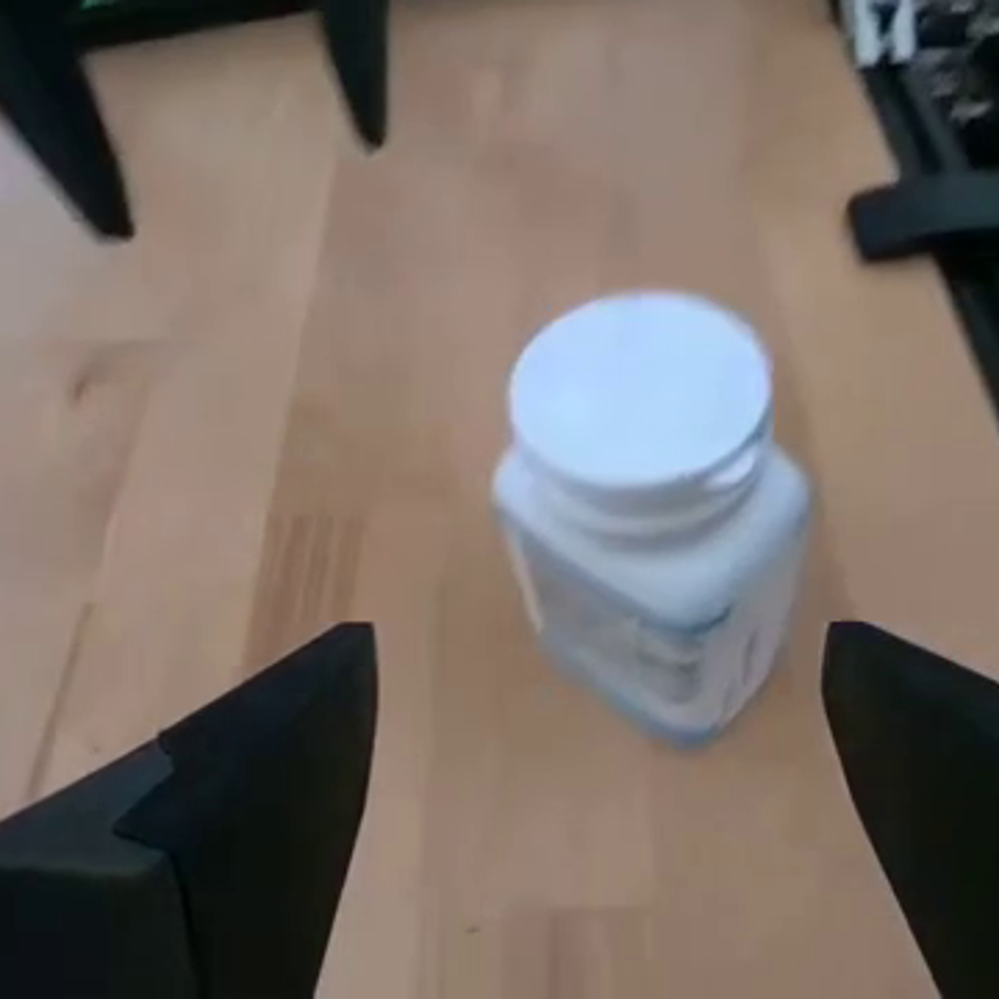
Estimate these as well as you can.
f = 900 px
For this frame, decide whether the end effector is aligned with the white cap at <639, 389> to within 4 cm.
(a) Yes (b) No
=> (a)
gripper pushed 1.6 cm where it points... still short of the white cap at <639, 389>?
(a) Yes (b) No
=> (a)
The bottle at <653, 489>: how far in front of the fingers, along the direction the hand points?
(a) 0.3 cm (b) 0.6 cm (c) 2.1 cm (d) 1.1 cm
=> (c)
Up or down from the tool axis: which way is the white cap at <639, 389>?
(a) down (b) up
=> (b)
